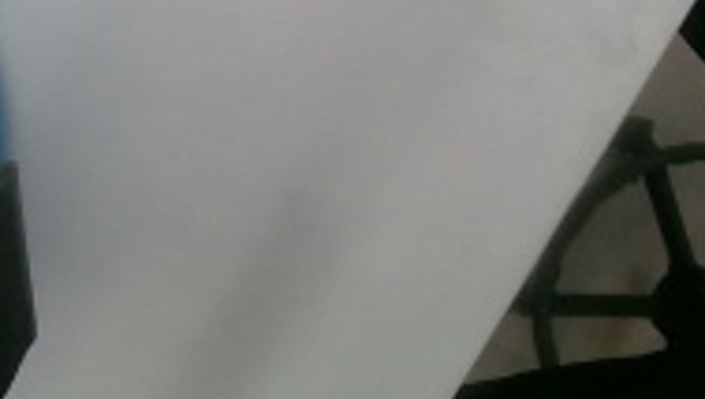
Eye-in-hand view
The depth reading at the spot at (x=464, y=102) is 22.3cm.
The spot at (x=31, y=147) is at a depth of 21.4cm.
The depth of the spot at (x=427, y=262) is 22.7cm.
